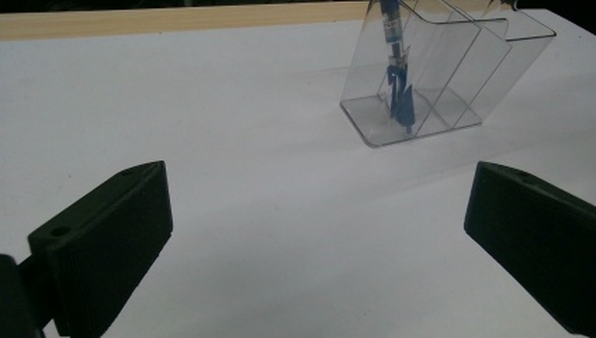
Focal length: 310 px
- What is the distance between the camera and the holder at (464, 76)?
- 8.3 in
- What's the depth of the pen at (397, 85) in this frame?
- 7.8 in
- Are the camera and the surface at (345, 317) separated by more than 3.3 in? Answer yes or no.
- yes
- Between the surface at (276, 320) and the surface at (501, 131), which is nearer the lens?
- the surface at (276, 320)
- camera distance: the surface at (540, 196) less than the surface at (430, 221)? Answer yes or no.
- yes
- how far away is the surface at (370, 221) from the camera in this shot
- 7.9 in
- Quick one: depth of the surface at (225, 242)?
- 7.0 in
